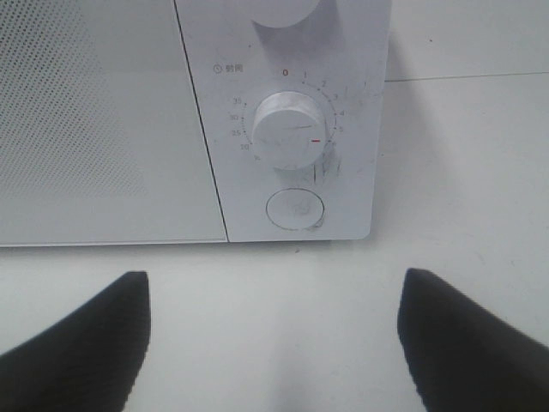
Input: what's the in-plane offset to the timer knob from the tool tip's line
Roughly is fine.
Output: Roughly 0 inches to the right and 1 inch up.
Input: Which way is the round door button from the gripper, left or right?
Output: Right.
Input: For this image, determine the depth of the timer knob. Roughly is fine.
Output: Its depth is about 8 inches.
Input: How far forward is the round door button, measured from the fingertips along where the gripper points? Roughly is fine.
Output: Approx. 5 inches.
